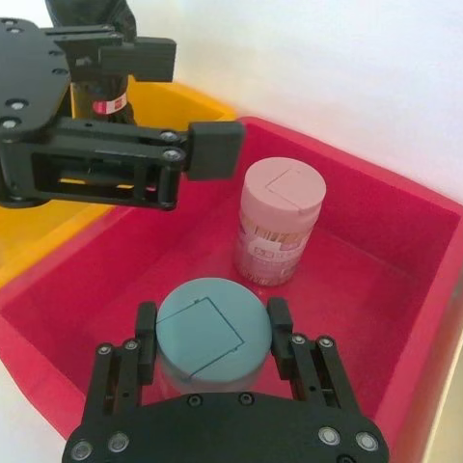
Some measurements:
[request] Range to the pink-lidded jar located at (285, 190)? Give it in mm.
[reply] Roughly 228 millimetres.
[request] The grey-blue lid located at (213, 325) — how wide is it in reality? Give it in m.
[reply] Roughly 0.049 metres.
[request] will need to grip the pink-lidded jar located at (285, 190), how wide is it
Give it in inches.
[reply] Roughly 1.8 inches.
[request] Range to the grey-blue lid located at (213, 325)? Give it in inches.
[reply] Roughly 6.5 inches.
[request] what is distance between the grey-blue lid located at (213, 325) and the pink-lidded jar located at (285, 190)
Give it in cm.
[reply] Roughly 10.1 centimetres.
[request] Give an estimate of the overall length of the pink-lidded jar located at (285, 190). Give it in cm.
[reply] Roughly 8.8 centimetres.
